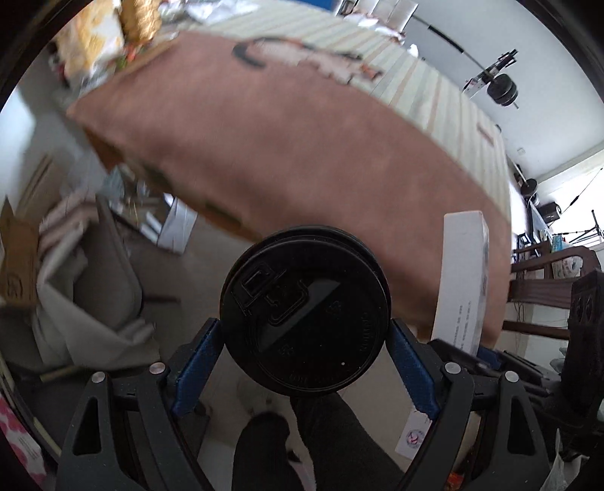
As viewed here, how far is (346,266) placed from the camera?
103mm

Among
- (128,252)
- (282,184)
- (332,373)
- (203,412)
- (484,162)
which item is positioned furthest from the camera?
(128,252)

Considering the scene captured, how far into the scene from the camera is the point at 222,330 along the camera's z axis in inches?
4.25

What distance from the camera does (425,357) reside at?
0.076m

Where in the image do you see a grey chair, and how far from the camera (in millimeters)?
(110, 264), 430 millimeters

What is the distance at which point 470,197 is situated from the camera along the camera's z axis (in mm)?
342

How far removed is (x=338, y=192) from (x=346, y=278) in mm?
187

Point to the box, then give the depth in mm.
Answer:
(463,280), 139 mm

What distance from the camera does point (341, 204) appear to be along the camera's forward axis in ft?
0.874

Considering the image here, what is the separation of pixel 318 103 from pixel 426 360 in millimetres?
347

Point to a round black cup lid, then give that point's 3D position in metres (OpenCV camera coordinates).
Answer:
(304, 314), at (0.001, 0.026, 0.105)

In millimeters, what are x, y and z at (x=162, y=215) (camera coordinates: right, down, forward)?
(-632, -185, 893)

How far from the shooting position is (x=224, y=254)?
93.9 cm

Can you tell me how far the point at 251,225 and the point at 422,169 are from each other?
27.8 centimetres

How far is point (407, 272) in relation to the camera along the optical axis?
274mm

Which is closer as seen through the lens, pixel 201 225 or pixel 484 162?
pixel 484 162

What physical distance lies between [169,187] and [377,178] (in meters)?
0.348

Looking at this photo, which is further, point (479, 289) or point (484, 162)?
point (484, 162)

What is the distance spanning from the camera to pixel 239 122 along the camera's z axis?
25.5 cm

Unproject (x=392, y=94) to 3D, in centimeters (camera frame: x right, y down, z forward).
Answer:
(17.2, -31.4, 34.4)
